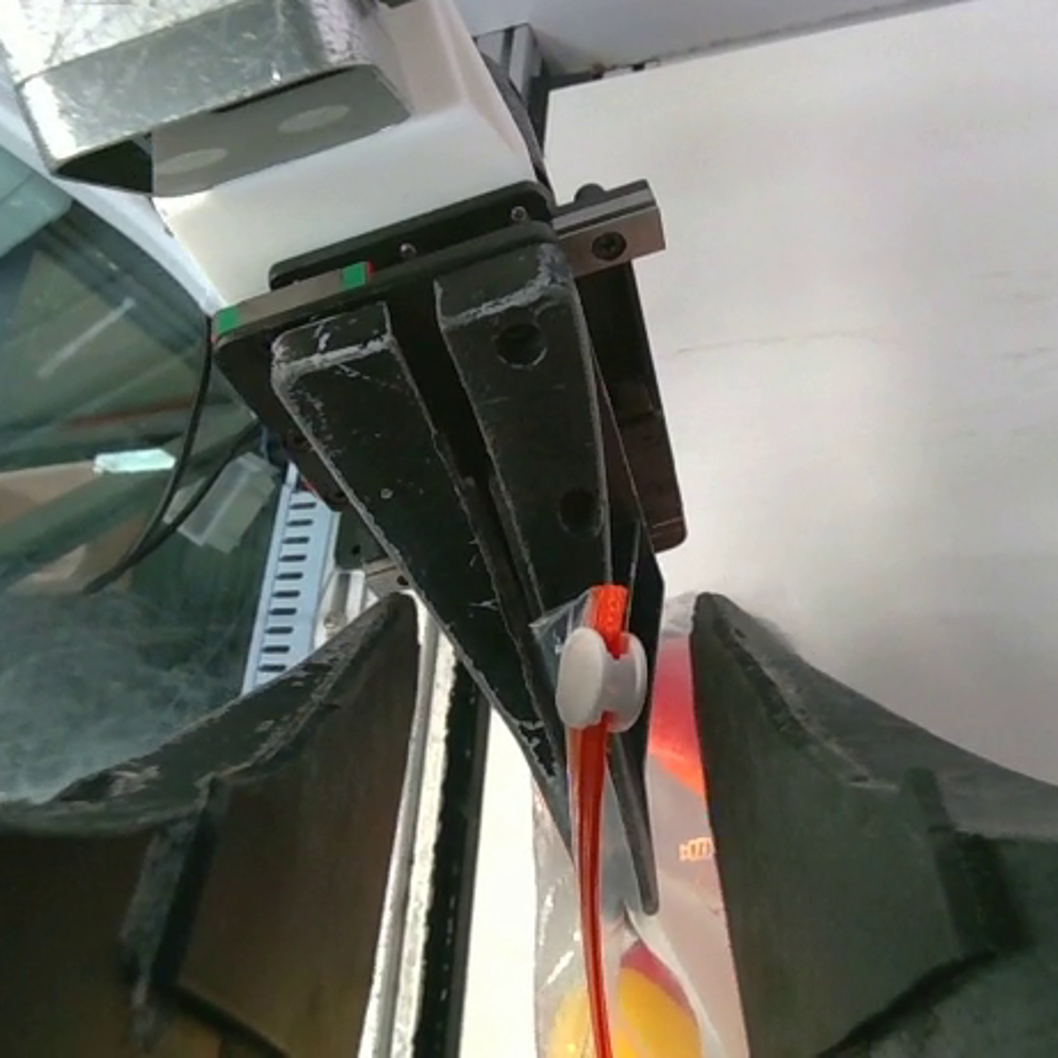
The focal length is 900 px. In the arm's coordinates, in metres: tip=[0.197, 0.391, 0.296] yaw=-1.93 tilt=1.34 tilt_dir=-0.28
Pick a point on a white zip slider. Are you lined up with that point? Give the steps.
White zip slider: pixel (597, 682)
Spot straight below the gripper: (573, 627)
Error right in the picture ≈ 0.006 m
Error up in the picture ≈ -0.012 m
Picture right, in the arm's axes = (cos(yaw), sin(yaw)) = (cos(-1.93), sin(-1.93)) = (-0.352, -0.936)
Picture up, in the arm's axes = (-sin(yaw), cos(yaw)) = (0.936, -0.352)
Move = error right × picture right + error up × picture up = 0.006 × (-0.352, -0.936) + (-0.012) × (0.936, -0.352) = (-0.013, -0.001) m
Target = tip + move = (0.197, 0.391) + (-0.013, -0.001) = (0.184, 0.390) m
Distance to move = √((-0.013)² + (-0.001)²) = 0.013 m
Lined up (within 0.02 m)? 0.013 < 0.02, so yes
